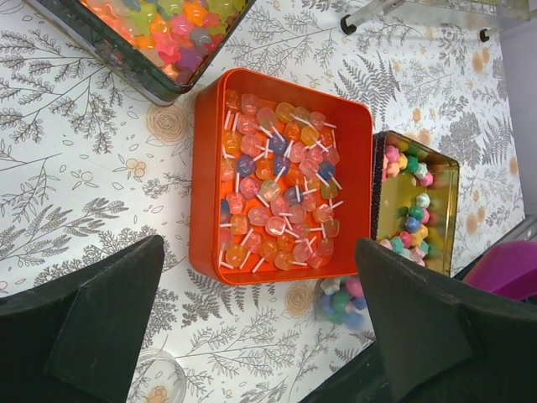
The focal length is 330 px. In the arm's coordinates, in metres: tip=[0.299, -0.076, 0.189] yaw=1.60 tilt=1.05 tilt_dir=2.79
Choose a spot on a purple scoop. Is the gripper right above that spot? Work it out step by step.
Purple scoop: pixel (506, 272)
Spot straight below the gripper: (156, 234)
Gap right in the picture ≈ 0.232 m
Gap up in the picture ≈ -0.028 m
Picture right, in the arm's axes = (cos(yaw), sin(yaw)) = (cos(1.60), sin(1.60)) = (-0.029, 1.000)
Picture up, in the arm's axes = (-sin(yaw), cos(yaw)) = (-1.000, -0.029)
Move = gap right × picture right + gap up × picture up = 0.232 × (-0.029, 1.000) + (-0.028) × (-1.000, -0.029) = (0.021, 0.233) m
Goal = tip + move = (0.299, -0.076) + (0.021, 0.233) = (0.320, 0.157) m
Length of the move = √(0.021² + 0.233²) = 0.234 m
Lined up (within 0.02 m)? 0.234 ≥ 0.02, so no
